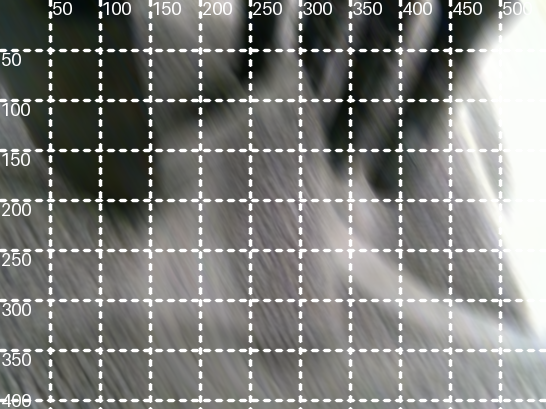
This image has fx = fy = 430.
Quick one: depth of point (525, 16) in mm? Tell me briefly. Point (525, 16) has a depth from the camera of 520 mm.
